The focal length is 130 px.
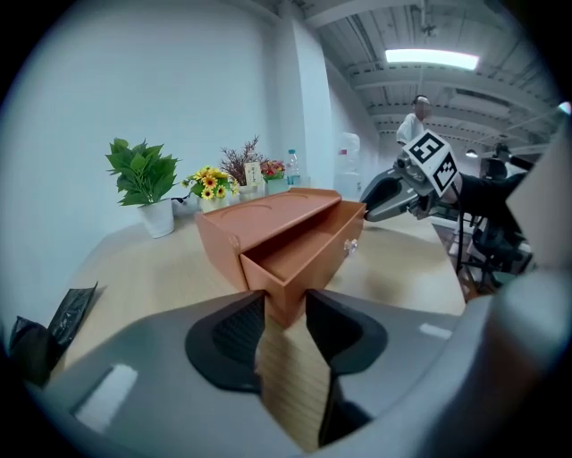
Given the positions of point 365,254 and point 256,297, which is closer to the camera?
point 256,297

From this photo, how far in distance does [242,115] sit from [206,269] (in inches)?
41.61

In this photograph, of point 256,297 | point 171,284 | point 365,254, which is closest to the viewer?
point 256,297

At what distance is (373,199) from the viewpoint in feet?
0.83

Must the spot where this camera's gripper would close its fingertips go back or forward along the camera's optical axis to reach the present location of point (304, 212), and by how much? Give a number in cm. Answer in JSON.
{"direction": "forward", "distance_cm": 4.9}

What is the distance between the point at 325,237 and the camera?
227 millimetres

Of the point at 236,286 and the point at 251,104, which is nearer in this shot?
the point at 236,286

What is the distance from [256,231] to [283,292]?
6.8 cm

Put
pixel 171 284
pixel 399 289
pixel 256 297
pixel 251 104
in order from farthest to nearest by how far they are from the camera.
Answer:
pixel 251 104 → pixel 171 284 → pixel 399 289 → pixel 256 297

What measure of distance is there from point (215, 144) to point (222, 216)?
81.7cm

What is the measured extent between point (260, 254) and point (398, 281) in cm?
20.2

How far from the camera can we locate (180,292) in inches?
5.60

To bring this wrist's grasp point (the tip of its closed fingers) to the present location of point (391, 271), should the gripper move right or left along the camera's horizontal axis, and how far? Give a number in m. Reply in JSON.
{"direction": "right", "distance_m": 0.142}

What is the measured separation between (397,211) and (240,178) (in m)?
0.55

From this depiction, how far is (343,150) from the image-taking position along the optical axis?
4.533 feet

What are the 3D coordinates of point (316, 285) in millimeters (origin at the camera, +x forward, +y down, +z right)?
(122, 56, 30)

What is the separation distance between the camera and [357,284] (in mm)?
149

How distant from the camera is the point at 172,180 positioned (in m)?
0.34

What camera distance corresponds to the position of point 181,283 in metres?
0.16

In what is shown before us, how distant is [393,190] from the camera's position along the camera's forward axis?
23.1 centimetres

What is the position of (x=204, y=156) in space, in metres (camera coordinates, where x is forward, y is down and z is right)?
(0.693, -0.437, -0.499)

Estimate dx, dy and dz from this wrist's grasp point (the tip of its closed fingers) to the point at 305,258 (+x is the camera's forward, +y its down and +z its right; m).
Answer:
(0.065, -0.013, 0.017)

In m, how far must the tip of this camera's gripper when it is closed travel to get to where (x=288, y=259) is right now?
0.07

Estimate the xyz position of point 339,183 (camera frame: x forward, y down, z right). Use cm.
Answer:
(153.2, -53.3, 64.4)

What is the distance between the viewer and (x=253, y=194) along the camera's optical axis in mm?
514

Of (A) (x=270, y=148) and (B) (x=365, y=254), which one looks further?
(A) (x=270, y=148)

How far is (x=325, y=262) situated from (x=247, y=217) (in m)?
0.12
